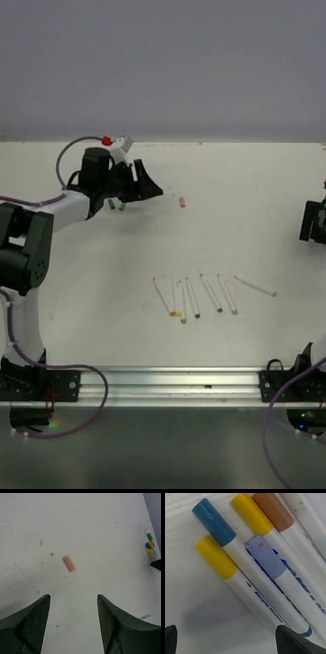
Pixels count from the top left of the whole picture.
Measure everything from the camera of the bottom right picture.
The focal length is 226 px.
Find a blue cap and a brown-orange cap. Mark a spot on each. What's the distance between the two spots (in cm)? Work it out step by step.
Blue cap: at (213, 521), depth ~ 14.0 cm
Brown-orange cap: at (271, 507), depth ~ 14.3 cm
Difference across the image ~ 3.9 cm
Depth difference = 14.3 - 14.0 = 0.3 cm
Straight-line distance = sqrt(difference across the image**2 + depth difference**2) = sqrt(3.9**2 + 0.3**2) = 3.9 cm
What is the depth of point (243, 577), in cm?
15.4
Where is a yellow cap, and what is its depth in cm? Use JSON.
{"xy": [250, 512], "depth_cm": 14.2}
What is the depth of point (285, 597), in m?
0.162
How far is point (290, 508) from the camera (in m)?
0.148
